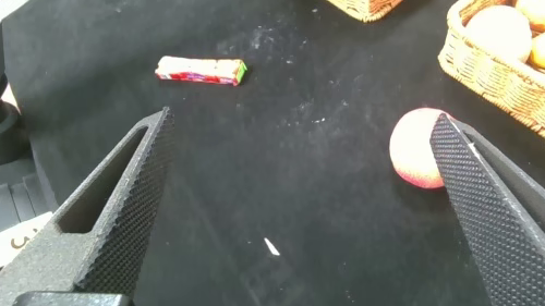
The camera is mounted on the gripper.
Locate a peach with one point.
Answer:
(416,150)
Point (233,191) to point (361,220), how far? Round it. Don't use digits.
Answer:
Fourteen centimetres.
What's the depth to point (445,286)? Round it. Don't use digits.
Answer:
Thirty-one centimetres.
